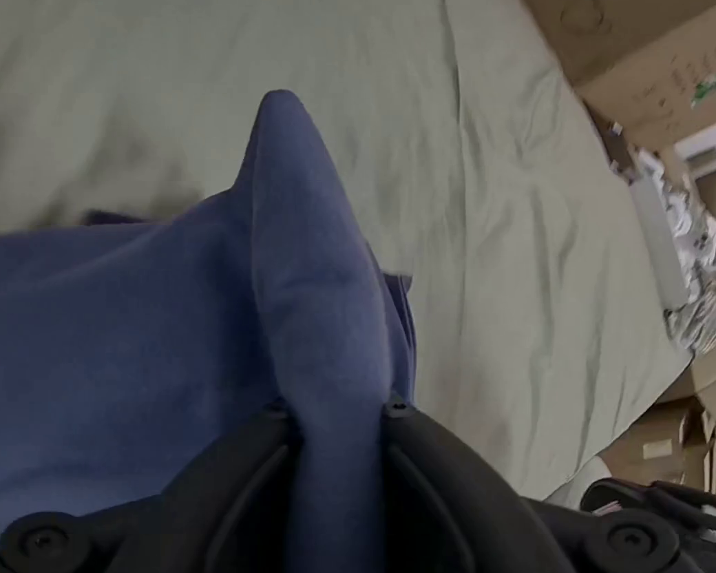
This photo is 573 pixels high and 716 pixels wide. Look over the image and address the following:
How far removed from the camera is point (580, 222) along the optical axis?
460 mm

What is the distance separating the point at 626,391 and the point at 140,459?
0.547 meters

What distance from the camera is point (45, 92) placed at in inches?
5.91

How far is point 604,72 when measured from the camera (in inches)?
23.00

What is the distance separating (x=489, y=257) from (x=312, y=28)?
0.243 metres

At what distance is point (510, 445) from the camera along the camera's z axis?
29.1 centimetres

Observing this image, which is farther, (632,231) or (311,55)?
(632,231)

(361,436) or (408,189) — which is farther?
(408,189)

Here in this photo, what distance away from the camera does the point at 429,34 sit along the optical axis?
0.368 metres

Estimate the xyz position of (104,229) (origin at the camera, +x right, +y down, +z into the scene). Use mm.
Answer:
(-114, -22, 151)

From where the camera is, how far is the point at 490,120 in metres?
0.385

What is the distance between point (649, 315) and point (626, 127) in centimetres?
49.9

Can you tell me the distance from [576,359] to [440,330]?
0.208 meters

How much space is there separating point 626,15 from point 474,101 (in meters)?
0.529

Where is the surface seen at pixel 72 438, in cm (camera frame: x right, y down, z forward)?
(-11.2, 6.6, 12.4)

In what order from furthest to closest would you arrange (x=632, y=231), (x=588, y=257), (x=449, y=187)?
(x=632, y=231)
(x=588, y=257)
(x=449, y=187)

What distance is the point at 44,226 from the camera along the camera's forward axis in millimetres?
146

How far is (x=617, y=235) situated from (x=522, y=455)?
0.438 metres

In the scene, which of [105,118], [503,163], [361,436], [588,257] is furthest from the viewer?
[588,257]

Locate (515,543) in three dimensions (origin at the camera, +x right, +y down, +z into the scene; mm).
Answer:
(25, 42, 52)

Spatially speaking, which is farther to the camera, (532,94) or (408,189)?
(532,94)

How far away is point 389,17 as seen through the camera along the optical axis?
335mm

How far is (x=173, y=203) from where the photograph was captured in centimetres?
18.6
